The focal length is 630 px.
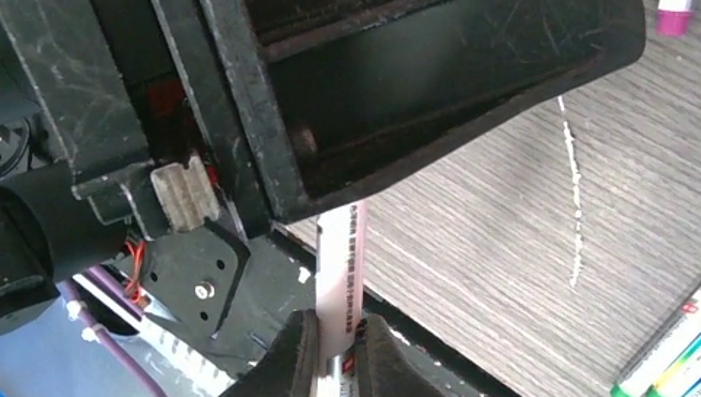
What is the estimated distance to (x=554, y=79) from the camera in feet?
0.385

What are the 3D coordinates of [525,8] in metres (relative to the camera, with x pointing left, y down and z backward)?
(-0.031, -0.033, -0.113)

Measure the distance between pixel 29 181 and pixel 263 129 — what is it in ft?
0.933

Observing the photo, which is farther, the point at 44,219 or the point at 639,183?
the point at 44,219

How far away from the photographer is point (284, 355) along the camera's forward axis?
107 mm

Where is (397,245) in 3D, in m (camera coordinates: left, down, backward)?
(-0.022, 0.023, -0.294)

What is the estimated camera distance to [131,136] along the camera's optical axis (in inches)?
3.24

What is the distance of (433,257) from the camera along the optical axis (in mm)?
286

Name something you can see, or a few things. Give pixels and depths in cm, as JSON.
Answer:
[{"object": "pen", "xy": [335, 263], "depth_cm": 13.0}]

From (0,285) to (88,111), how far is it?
0.223 m

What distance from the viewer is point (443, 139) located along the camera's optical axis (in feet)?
0.345

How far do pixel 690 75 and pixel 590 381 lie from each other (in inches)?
5.16

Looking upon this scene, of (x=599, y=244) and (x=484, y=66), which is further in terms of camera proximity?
(x=599, y=244)

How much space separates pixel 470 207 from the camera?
0.270 meters

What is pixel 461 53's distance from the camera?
0.362ft

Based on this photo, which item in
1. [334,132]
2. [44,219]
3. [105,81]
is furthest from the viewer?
[44,219]

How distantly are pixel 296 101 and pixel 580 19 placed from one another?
0.186 feet

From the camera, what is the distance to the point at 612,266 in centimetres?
24.8
